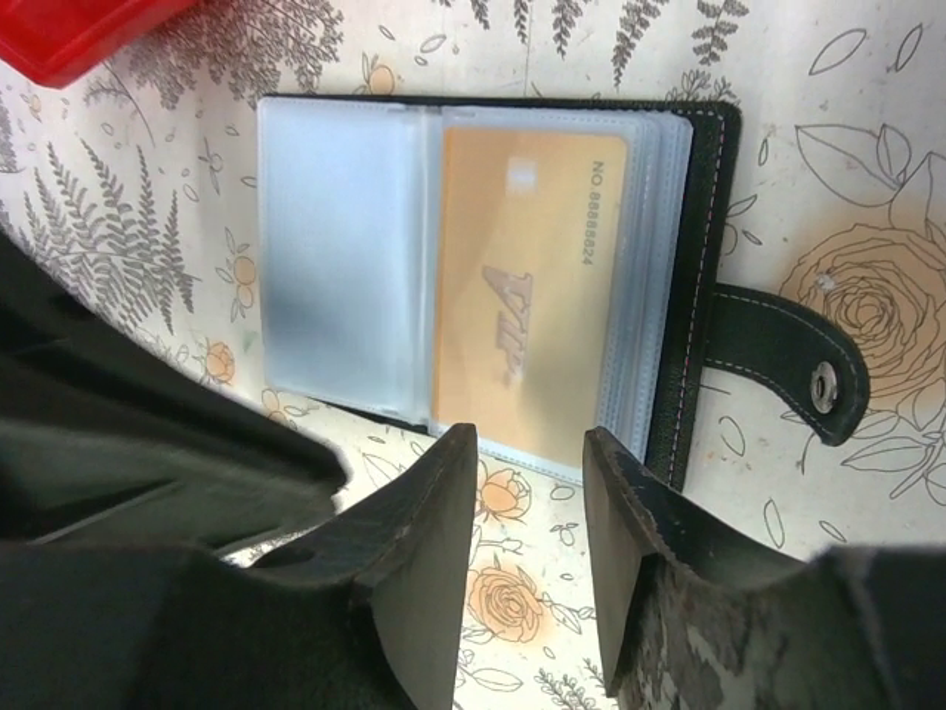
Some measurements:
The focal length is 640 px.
direction to move the strap @ (776,343) to reach the gold card @ (532,181), left or right: left
Sliding the strap @ (776,343) over to the gold card @ (532,181) would move it in the image in this vertical direction: up.
